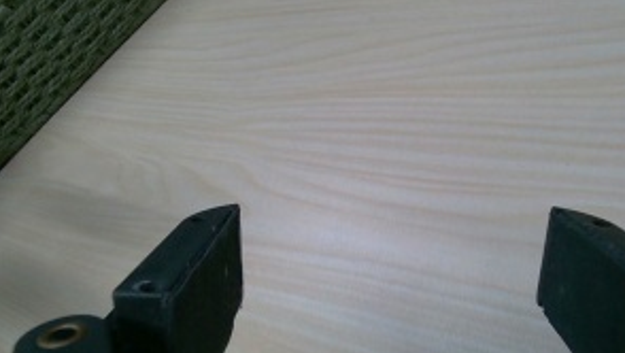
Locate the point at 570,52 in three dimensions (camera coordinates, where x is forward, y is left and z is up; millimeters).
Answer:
(207, -119, 57)

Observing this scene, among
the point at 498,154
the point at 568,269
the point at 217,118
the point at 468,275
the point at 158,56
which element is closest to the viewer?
the point at 568,269

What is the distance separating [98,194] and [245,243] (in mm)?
127

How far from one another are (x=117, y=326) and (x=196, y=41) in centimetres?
34.0

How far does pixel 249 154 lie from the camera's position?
257 mm

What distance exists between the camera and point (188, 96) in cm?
32.3

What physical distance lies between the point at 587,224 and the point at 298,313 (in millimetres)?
122

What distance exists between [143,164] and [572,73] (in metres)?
0.242

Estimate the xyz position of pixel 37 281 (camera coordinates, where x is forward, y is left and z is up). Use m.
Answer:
(0.263, 0.151, -0.059)

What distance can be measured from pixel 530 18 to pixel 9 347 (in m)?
0.312

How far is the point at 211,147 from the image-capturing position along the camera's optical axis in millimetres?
275

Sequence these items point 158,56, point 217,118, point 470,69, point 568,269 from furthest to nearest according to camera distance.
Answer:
1. point 158,56
2. point 217,118
3. point 470,69
4. point 568,269

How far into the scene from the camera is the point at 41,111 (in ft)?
1.269

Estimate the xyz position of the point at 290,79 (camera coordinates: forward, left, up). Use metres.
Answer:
(0.287, 0.013, 0.059)

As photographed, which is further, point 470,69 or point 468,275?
point 470,69

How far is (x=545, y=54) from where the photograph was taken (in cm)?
21.3

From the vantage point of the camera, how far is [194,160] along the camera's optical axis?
0.274 metres

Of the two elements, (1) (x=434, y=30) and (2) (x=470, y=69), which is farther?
(1) (x=434, y=30)

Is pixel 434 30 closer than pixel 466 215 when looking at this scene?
No

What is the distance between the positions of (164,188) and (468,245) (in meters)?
0.175

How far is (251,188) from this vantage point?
0.782 feet

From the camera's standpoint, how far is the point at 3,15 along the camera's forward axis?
1.182 ft

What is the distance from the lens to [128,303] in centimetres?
6.3
